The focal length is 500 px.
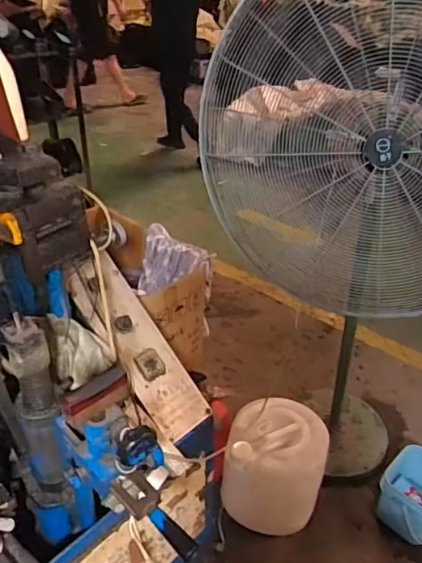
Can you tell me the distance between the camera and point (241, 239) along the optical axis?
3.933ft

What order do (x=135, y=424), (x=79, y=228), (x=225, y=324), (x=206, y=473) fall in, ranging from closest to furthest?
(x=79, y=228), (x=135, y=424), (x=206, y=473), (x=225, y=324)

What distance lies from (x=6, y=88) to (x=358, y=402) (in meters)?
1.684

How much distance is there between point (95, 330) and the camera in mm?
1049

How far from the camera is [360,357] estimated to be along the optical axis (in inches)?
90.43

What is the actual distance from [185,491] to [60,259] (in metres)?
0.603

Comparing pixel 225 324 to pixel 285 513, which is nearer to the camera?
pixel 285 513

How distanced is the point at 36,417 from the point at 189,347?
0.820m

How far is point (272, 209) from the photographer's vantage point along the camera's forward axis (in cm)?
113.3

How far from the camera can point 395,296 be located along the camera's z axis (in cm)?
112.3

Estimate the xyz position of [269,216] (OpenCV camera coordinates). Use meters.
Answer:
(0.133, -0.144, 1.138)

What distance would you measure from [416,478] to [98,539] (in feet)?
3.728

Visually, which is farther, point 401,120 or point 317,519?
point 317,519

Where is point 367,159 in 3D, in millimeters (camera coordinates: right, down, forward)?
(302, -234, 960)

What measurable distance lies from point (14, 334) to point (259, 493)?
100.7 cm

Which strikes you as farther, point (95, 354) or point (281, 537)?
point (281, 537)

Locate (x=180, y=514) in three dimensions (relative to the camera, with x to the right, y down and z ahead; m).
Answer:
(-0.070, 0.539, 1.147)

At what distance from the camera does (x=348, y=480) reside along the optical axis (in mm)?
1655

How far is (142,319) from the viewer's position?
3.643 ft

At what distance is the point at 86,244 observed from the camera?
2.906ft

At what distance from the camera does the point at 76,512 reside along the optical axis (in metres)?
0.972

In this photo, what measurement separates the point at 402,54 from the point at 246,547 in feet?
4.572

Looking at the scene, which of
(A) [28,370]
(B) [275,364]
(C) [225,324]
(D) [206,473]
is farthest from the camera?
(C) [225,324]
